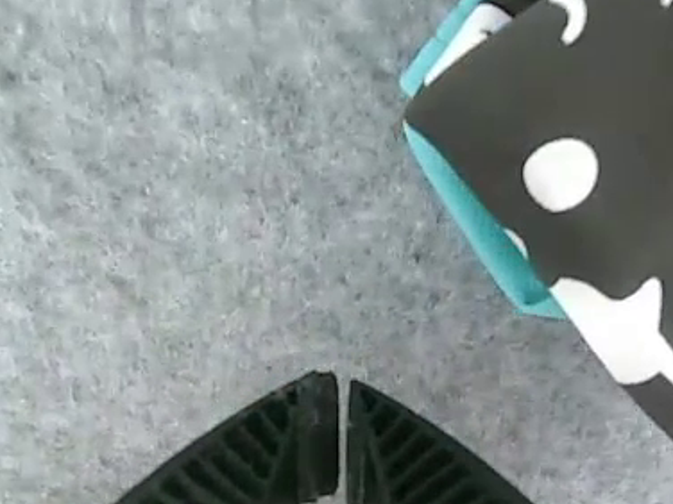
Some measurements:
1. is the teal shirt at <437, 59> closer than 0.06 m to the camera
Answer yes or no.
no
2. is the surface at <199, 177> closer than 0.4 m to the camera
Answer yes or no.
yes
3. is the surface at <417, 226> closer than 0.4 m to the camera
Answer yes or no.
yes
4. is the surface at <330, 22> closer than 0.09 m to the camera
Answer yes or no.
no
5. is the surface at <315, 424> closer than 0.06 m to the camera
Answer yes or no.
no
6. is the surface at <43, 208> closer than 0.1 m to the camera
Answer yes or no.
no
